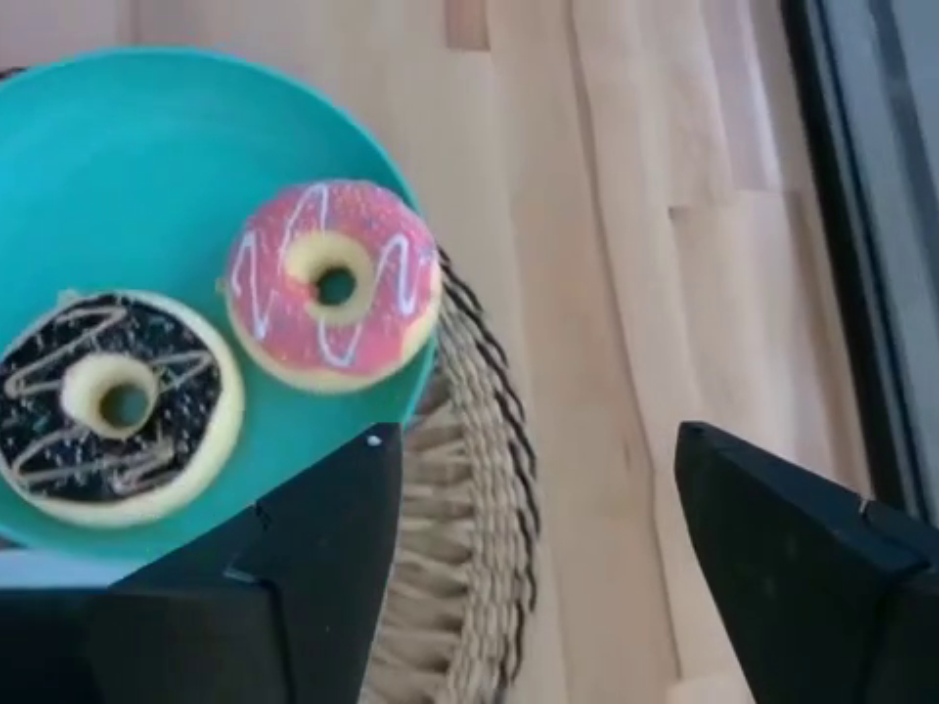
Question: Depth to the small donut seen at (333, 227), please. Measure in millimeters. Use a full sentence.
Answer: From the lens, the small donut seen at (333, 227) is about 237 mm away.

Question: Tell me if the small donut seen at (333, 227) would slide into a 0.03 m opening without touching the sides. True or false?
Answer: false

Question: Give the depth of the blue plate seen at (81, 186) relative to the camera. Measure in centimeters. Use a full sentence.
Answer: The camera sees the blue plate seen at (81, 186) at a depth of 25.8 cm.

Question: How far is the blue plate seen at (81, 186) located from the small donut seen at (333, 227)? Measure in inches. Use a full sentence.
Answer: The vector from the blue plate seen at (81, 186) to the small donut seen at (333, 227) has a length of 4.4 in.

